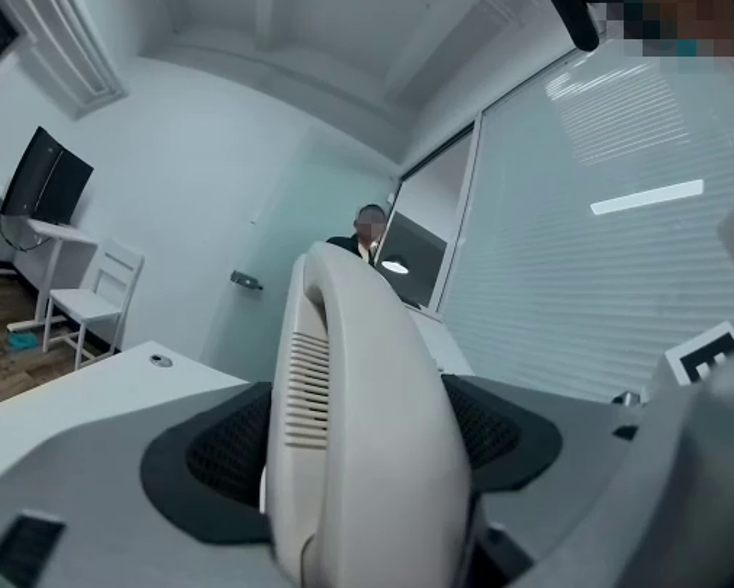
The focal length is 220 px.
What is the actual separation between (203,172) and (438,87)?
2346 millimetres

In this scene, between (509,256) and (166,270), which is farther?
(166,270)

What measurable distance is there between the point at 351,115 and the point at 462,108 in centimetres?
110.5

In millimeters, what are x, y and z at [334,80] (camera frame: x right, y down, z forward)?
(-305, -2182, 1617)

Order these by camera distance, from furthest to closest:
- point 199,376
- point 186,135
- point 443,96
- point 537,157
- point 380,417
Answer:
point 443,96
point 186,135
point 537,157
point 199,376
point 380,417

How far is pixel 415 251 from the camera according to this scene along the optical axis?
280.6 cm

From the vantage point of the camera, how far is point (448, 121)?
1.266 metres

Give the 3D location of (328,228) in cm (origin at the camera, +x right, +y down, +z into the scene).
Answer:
(-28.7, -48.8, 156.5)

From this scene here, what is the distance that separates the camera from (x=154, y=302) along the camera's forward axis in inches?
44.50

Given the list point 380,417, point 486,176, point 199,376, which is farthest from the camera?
point 486,176

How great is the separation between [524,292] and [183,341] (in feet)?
6.089

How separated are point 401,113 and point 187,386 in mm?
2781

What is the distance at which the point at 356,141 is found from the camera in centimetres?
163.9

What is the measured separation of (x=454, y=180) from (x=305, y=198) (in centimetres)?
174.8

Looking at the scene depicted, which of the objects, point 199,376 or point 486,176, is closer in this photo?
point 199,376

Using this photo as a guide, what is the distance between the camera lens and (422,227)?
211.0 centimetres

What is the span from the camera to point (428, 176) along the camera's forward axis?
6.831 feet

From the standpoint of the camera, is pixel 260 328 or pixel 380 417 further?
pixel 260 328

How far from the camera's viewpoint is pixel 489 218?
2.454 feet

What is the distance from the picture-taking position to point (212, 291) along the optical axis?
128.7cm

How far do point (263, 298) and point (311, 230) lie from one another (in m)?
0.600

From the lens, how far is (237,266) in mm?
1342

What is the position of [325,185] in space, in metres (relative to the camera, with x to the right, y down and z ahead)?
(-0.316, -0.842, 1.541)
